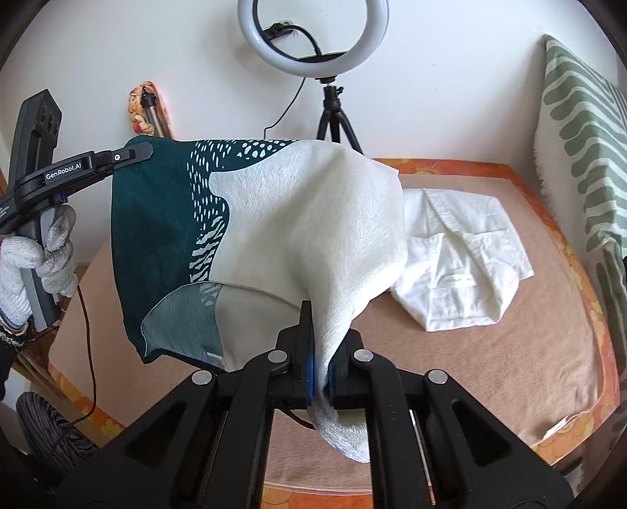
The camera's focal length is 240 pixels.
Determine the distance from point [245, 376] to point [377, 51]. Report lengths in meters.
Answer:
0.539 meters
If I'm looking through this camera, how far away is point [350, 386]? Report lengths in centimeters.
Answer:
6.9 centimeters
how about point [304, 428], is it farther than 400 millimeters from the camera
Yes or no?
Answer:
no
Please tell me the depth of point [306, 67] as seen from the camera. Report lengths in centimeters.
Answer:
32.1 centimeters
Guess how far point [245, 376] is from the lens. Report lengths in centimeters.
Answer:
6.6 centimeters
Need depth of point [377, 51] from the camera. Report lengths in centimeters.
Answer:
35.1 centimeters
